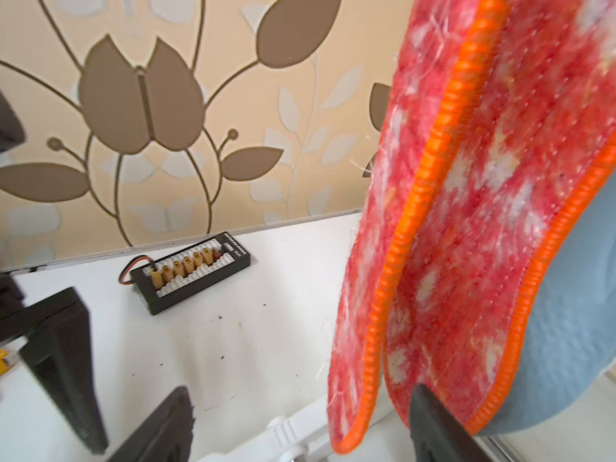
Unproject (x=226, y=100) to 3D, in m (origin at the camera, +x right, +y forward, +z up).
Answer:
(-0.122, 0.448, 0.181)

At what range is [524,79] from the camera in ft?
0.353

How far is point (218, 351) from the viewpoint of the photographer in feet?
1.084

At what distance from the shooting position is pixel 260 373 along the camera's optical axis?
316mm

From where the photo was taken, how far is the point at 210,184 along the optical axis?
50.7cm

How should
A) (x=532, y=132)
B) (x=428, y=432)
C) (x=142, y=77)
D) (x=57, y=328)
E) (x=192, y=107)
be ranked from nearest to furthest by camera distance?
(x=428, y=432)
(x=532, y=132)
(x=57, y=328)
(x=142, y=77)
(x=192, y=107)

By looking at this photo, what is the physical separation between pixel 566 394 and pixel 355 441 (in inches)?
3.58

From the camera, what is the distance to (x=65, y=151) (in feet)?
1.305

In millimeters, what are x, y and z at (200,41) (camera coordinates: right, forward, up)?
(-143, 396, 234)

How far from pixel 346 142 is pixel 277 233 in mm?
213

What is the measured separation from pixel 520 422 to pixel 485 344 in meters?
0.045

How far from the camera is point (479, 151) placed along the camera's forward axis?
124 mm

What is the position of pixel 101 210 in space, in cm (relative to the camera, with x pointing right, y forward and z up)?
(-32.2, 45.6, 3.0)

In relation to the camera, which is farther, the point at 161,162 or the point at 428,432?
the point at 161,162

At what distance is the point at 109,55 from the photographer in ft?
1.196

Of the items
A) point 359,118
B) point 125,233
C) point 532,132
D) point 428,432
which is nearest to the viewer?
point 428,432

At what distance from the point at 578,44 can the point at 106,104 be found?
0.467 m

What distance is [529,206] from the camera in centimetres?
11.1

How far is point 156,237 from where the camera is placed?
0.518 metres

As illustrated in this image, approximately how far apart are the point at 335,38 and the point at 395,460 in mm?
505

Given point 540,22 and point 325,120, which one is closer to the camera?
point 540,22

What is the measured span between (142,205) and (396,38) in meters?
0.489

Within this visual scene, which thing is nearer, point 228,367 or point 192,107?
point 228,367
